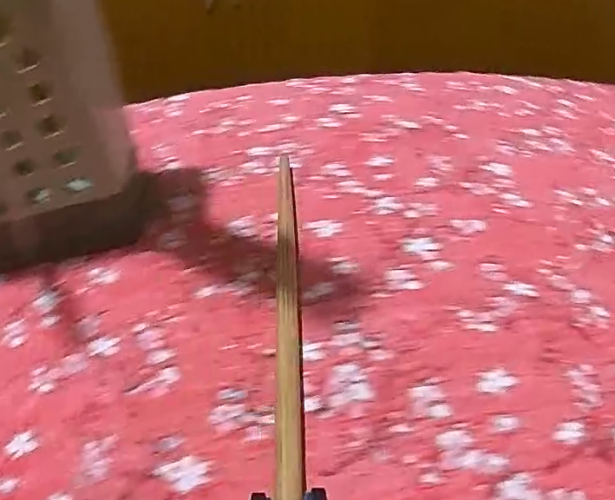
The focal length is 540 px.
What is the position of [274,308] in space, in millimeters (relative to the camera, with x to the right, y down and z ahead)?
(-11, 19, 177)

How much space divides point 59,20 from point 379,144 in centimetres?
16.1

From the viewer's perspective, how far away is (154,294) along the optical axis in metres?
0.188

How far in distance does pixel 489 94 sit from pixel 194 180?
0.189 metres

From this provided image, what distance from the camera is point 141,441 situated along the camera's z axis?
139mm

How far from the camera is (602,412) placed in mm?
134

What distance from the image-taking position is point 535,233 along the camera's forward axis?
0.660 ft

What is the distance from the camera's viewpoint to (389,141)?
0.266m

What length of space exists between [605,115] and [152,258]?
28.1 centimetres

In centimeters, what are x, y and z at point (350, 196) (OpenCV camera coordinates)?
(1.8, -2.3, 22.7)

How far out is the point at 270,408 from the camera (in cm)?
14.5

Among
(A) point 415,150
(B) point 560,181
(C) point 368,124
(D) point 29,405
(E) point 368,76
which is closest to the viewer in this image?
(D) point 29,405

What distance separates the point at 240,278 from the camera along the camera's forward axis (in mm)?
191

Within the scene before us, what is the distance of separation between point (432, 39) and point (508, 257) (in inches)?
50.45

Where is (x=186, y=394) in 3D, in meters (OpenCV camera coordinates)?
(-0.036, 0.042, 0.152)

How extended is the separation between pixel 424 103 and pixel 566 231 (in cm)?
13.1

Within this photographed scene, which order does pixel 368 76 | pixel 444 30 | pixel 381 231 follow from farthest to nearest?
pixel 444 30
pixel 368 76
pixel 381 231

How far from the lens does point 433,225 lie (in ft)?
0.683

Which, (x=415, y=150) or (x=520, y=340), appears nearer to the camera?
(x=520, y=340)

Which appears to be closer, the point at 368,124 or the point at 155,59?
the point at 368,124

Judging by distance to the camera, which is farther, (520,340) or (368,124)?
(368,124)

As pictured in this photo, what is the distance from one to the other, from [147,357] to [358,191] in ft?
0.375

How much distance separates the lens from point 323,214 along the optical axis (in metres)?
0.218
